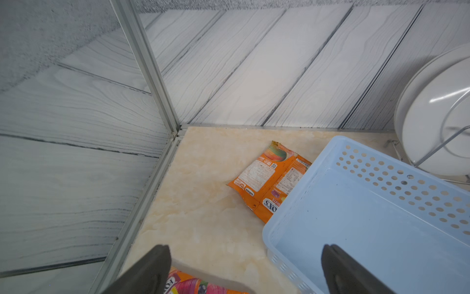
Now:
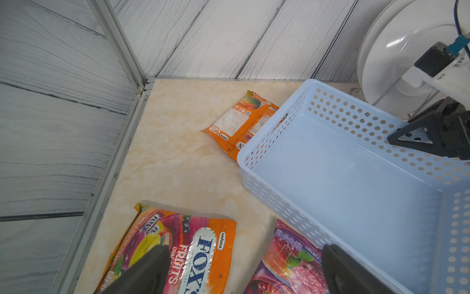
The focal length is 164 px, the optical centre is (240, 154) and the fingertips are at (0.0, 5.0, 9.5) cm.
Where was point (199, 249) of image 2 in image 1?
out of view
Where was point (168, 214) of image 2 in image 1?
[184, 278]
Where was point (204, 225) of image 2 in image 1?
out of view
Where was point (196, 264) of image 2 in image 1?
out of view
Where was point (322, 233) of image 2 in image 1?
out of view
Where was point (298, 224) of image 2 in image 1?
out of view
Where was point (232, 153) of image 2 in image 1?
[258, 210]
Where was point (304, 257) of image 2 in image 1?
out of view
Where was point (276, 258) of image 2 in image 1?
out of view
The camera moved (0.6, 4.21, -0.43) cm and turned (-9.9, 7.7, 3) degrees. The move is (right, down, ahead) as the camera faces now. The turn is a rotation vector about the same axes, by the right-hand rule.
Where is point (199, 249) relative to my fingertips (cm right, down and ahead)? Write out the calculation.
Same point in image 1: out of view, so can't triangulate
Depth ≈ 23.1 cm
Right of the camera ≈ -5.7 cm
Down from the camera ≈ 12.5 cm
Offset = (right, down, depth) - fingertips = (-5.7, 12.5, 23.1) - (0.0, 5.0, 9.5) = (-5.7, 7.5, 13.6) cm
If I closed now, would that point be between the fingertips? no
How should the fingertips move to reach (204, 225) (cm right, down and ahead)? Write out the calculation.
Same point in image 1: out of view, so can't triangulate
Depth ≈ 24.5 cm
Right of the camera ≈ -5.4 cm
Down from the camera ≈ 9.8 cm
Offset = (right, down, depth) - fingertips = (-5.4, 9.8, 24.5) - (0.0, 5.0, 9.5) = (-5.4, 4.8, 15.0) cm
If I closed now, would that point be between the fingertips? no
